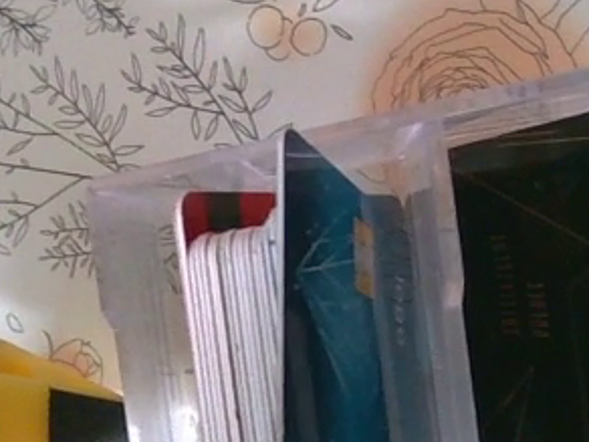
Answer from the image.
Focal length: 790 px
### If I'm looking through this camera, how far away is the point at (109,420)?
roughly 17.0 centimetres

### Estimate the true distance between the point at (73,198) and the point at (239,112).
roughly 5.1 centimetres

### How far does the point at (73,198) lie from the point of view of this shot?
roughly 19.7 centimetres

### How far back from the lens is the point at (162,118)?
roughly 18.6 centimetres

### Does the point at (174,3) lie beyond 8 centimetres of the camera?
yes

### Depth estimate for the point at (180,136), please.
roughly 18.4 centimetres

